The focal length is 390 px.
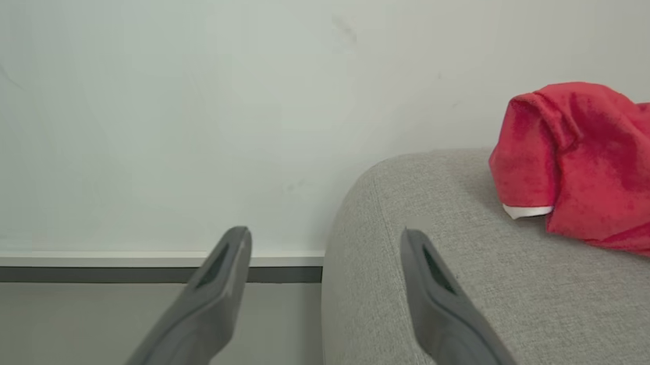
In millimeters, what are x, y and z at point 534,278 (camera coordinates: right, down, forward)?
(135, 62, 237)

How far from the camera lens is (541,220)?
11.17 inches

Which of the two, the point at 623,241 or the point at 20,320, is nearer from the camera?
the point at 623,241

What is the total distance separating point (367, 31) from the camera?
484mm

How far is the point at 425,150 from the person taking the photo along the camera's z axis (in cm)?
57.2

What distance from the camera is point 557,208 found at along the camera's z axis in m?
0.258

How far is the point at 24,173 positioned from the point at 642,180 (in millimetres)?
721

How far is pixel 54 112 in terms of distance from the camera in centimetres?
51.0

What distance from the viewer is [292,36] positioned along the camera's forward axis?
1.580ft

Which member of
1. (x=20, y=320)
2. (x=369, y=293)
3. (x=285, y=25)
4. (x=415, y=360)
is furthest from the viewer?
(x=20, y=320)

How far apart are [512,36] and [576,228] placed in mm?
336

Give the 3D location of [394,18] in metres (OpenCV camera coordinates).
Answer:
(0.083, -0.200, 0.478)

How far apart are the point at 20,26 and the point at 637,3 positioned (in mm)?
761

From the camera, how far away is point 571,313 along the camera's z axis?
0.212 m

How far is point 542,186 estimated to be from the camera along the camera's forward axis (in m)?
0.266

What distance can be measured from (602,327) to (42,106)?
639 mm

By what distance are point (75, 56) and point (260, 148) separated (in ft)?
0.828

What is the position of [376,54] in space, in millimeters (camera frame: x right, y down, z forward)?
(64, -163, 499)

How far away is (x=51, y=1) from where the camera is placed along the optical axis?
0.444 metres

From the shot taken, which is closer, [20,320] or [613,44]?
[613,44]

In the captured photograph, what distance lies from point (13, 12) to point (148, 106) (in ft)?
0.575

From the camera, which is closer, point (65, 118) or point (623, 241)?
point (623, 241)

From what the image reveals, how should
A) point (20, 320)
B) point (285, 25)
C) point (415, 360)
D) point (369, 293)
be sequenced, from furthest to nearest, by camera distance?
point (20, 320)
point (285, 25)
point (369, 293)
point (415, 360)
